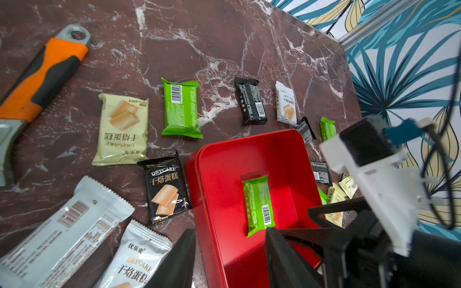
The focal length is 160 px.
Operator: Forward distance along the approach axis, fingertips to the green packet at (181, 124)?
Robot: Close to 141 mm.
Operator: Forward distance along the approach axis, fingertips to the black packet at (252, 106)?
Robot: Close to 219 mm.
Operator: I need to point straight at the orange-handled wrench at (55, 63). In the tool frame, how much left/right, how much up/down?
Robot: You'd move 179 mm left and 82 mm up.
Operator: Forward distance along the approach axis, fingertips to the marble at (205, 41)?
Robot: Close to 266 mm.
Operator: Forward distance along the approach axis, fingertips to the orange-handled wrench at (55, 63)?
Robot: Close to 120 mm.
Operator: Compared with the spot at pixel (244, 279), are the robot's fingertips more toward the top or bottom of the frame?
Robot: The robot's fingertips are nearer the top of the frame than the spot at pixel (244, 279).
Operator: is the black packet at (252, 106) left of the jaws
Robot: No.
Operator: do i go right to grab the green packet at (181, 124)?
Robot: No.
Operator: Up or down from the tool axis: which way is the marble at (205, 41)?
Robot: The gripper should go up.
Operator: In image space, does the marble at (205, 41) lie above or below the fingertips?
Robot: The marble at (205, 41) appears above the fingertips in the image.
